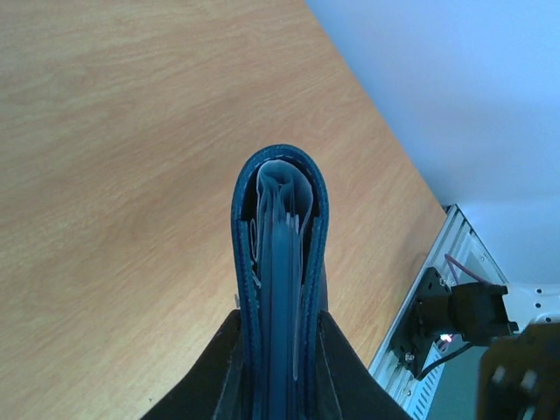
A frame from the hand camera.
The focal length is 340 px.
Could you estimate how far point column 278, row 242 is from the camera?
7.2 centimeters
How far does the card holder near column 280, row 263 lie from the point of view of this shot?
7.2 centimeters
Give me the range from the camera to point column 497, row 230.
75.1 centimeters
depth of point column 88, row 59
39.8 centimeters
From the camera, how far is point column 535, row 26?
53.2 centimeters
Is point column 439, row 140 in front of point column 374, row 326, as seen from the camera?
nope
